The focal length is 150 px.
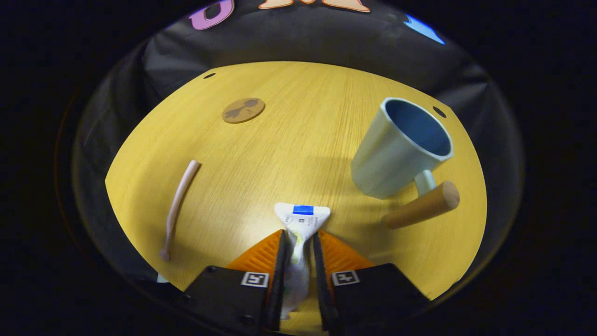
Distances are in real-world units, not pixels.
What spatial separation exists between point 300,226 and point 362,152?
0.331 feet

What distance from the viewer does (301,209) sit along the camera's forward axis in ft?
0.491

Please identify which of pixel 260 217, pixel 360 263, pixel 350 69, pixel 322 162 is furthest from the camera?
pixel 350 69

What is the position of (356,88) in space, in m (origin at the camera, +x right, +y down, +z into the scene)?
(0.141, -0.233, 0.295)

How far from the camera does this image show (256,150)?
0.205 meters

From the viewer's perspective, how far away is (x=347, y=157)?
0.642 ft

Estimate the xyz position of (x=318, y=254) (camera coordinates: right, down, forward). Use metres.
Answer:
(0.015, 0.070, 0.096)

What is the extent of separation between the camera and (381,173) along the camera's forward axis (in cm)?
12.2

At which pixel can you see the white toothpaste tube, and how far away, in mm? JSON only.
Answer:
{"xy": [298, 228], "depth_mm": 131}

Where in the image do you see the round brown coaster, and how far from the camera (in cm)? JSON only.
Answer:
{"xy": [243, 110], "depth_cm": 24.8}

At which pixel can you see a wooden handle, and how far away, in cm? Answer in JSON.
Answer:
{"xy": [422, 207], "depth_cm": 7.7}

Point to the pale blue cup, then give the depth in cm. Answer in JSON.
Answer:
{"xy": [401, 149], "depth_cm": 8.9}

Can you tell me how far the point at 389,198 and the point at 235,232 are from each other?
0.193 m

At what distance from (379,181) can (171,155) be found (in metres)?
0.335

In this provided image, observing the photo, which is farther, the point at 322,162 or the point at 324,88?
the point at 324,88

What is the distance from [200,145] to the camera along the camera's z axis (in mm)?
215

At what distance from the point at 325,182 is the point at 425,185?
115 millimetres

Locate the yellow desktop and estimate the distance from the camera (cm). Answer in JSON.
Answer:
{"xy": [298, 139], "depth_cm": 21.2}

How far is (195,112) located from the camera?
0.267 m

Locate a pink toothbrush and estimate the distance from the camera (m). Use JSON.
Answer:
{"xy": [178, 200], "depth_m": 0.161}

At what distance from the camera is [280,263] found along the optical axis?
0.082 m

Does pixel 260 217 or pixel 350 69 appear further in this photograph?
pixel 350 69

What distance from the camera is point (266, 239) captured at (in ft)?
0.388
